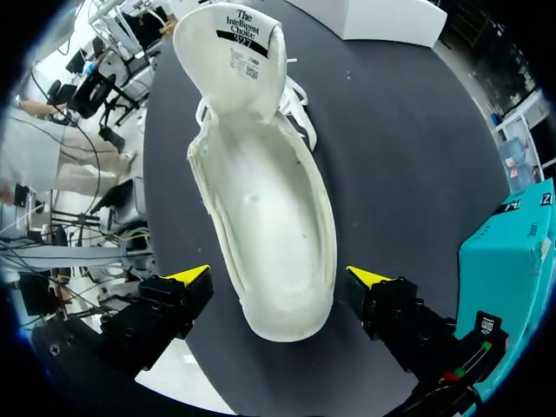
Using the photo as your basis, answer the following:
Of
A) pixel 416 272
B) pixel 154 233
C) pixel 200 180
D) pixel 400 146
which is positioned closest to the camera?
pixel 200 180

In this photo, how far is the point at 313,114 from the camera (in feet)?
0.687

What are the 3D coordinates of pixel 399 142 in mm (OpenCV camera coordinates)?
(157, -80, 192)

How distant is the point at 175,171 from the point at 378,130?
27.3cm

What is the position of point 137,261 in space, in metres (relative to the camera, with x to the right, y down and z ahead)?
(-0.760, 0.311, 0.743)

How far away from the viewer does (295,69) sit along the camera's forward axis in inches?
8.84

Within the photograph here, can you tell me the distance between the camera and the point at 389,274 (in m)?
0.172

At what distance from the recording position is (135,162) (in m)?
1.152

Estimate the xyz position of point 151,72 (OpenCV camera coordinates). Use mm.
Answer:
(-1109, -1153, 1000)

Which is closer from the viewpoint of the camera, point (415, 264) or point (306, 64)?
point (415, 264)

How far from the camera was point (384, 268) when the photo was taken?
174 mm

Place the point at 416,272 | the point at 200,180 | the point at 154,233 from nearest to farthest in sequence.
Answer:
the point at 200,180 → the point at 416,272 → the point at 154,233

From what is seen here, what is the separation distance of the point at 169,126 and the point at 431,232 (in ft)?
1.327

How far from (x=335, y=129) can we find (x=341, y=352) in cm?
27.9

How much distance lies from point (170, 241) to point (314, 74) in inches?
12.23

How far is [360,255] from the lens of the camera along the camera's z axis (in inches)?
7.10

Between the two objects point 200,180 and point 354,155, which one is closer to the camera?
point 200,180

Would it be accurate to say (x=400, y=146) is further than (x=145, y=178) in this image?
No

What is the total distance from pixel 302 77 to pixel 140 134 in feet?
5.411

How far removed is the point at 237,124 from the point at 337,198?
5.14 inches

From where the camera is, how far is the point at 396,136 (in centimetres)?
19.3

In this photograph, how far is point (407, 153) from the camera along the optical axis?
0.189 metres

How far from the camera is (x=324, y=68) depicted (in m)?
0.221
